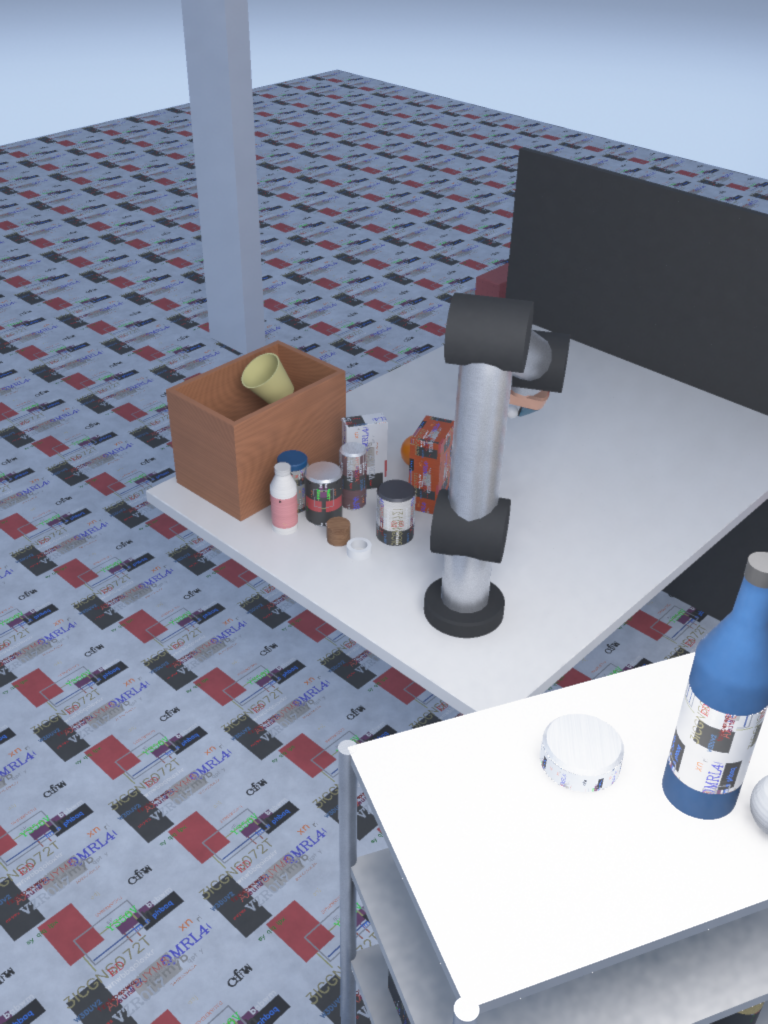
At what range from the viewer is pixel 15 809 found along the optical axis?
7.429ft

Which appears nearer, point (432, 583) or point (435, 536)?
point (435, 536)

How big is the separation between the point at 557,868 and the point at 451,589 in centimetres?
81.5

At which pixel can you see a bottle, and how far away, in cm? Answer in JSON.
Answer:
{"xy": [284, 500], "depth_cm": 199.4}

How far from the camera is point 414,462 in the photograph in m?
2.050

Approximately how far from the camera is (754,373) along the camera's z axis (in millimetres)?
2430

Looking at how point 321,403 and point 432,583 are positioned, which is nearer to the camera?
point 432,583

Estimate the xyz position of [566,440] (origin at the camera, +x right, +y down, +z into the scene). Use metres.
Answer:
(0.408, -0.160, 2.346)

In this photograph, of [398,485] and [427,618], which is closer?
[427,618]

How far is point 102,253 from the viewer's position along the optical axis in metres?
4.789

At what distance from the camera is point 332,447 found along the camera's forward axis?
7.216 feet

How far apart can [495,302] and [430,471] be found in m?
0.561

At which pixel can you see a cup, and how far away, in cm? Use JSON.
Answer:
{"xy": [267, 378], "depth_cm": 217.2}

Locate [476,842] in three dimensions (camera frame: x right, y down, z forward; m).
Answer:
(0.091, 0.324, 1.029)

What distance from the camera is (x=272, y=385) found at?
2.096 metres

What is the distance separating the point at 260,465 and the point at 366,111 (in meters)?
5.374

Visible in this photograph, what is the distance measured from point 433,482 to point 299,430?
288 millimetres

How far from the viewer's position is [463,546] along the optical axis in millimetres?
1713

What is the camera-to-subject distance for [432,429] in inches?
80.75
